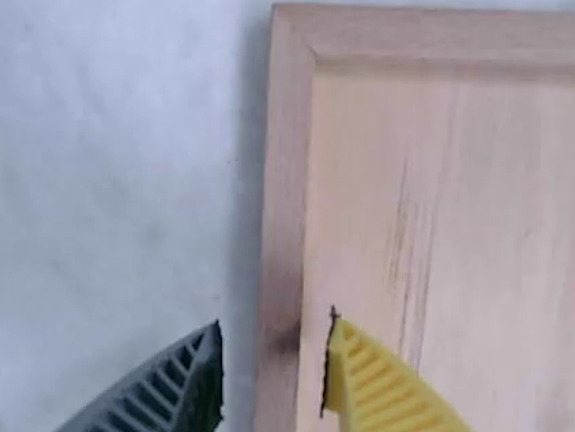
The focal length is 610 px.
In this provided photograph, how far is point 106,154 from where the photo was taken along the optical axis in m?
0.13

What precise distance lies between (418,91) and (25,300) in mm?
97

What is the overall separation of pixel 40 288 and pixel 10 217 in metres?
0.02

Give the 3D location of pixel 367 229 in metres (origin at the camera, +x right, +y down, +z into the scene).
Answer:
(0.017, 0.003, 0.133)

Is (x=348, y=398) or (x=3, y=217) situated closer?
(x=348, y=398)

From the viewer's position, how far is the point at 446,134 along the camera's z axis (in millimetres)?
130

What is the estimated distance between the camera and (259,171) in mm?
132

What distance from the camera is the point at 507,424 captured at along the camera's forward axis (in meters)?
0.14

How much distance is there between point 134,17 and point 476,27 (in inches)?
2.75

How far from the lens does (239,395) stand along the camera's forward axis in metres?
0.14

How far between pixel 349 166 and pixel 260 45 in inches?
1.23

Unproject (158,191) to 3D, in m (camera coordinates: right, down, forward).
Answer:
(-0.028, -0.005, 0.132)

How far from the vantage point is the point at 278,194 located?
12.9cm

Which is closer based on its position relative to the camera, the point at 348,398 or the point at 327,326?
the point at 348,398

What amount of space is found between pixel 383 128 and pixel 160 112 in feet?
0.15

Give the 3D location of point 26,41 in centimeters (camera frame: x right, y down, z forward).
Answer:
(-5.5, -3.7, 12.9)

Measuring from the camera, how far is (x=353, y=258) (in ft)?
0.44

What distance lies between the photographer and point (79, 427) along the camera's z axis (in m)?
0.09

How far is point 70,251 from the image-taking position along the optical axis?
0.439 feet

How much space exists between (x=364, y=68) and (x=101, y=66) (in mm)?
55
